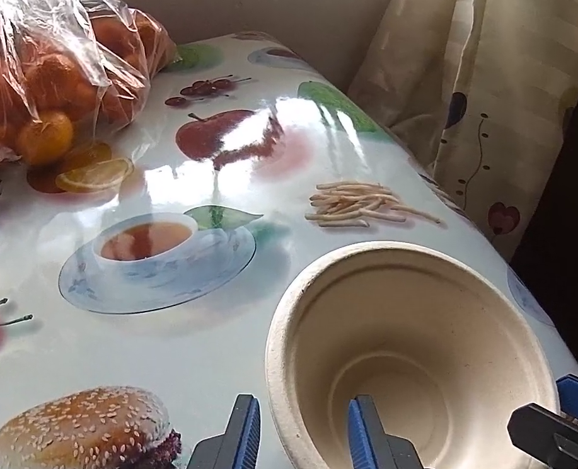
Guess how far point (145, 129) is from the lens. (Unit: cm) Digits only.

28.3

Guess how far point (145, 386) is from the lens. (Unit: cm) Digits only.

15.1

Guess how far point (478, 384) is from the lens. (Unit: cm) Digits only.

16.2

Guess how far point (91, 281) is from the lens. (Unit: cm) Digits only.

18.1

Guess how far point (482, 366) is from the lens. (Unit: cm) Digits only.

16.3

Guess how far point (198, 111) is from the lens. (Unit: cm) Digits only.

31.3

